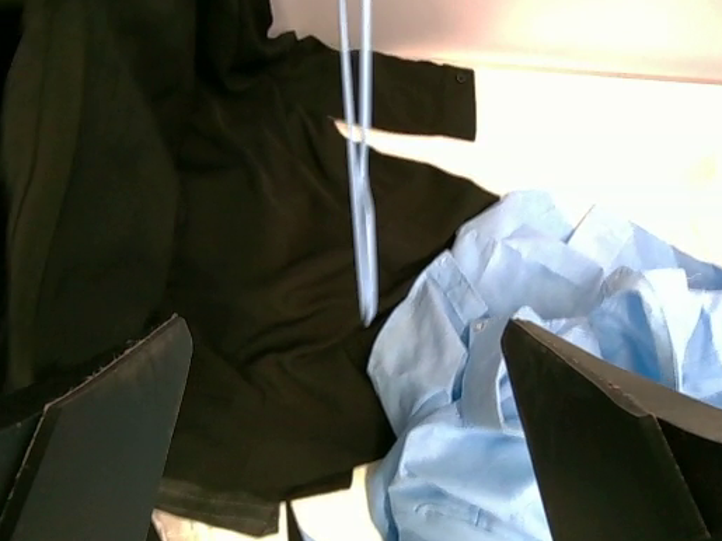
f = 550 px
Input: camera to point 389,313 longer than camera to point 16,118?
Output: yes
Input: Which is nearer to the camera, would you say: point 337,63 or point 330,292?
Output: point 330,292
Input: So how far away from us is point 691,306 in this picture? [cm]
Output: 43.9
